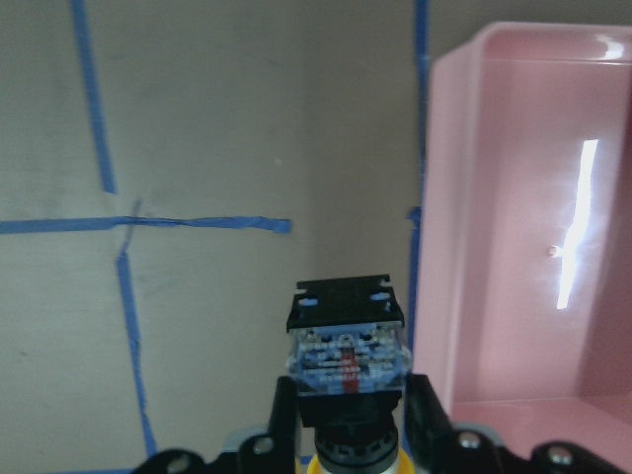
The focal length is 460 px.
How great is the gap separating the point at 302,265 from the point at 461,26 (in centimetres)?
21.5

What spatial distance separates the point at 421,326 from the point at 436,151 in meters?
0.142

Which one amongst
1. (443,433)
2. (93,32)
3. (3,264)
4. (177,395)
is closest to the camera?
(443,433)

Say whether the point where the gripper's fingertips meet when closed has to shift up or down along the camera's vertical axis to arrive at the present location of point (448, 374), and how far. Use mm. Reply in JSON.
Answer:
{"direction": "down", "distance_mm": 31}

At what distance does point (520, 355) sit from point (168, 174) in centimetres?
34.2

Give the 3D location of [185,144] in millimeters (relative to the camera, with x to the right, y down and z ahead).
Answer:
(-98, -70, 341)

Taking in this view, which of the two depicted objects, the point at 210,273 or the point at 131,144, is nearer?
the point at 131,144

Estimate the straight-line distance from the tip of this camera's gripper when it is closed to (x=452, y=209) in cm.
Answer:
16.8

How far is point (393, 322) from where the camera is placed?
0.141 metres

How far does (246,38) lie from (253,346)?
244 mm

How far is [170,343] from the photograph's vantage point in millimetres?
387

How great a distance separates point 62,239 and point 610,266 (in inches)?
17.86

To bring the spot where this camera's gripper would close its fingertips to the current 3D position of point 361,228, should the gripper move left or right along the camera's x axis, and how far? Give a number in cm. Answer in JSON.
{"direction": "right", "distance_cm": 2.4}

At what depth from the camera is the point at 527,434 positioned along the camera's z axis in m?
0.395

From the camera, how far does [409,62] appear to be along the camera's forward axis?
33.5 cm

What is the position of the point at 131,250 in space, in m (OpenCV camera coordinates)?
(-0.146, 0.009, 0.361)

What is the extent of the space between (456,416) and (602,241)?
19.8 cm

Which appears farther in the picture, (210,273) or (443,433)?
(210,273)

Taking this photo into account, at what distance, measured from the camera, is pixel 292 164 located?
1.151 ft

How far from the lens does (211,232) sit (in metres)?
0.362

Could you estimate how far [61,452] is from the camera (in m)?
0.411

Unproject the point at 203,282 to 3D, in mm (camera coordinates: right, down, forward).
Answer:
(-92, 36, 374)

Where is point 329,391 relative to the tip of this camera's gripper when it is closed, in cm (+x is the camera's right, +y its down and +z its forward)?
(-0.9, -1.2, -2.4)

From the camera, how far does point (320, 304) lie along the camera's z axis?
14.8 centimetres

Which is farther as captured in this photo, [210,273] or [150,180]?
[210,273]

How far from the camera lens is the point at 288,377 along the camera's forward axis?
0.152 meters

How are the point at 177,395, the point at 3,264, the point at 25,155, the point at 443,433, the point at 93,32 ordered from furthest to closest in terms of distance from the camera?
the point at 177,395 > the point at 3,264 > the point at 25,155 > the point at 93,32 > the point at 443,433
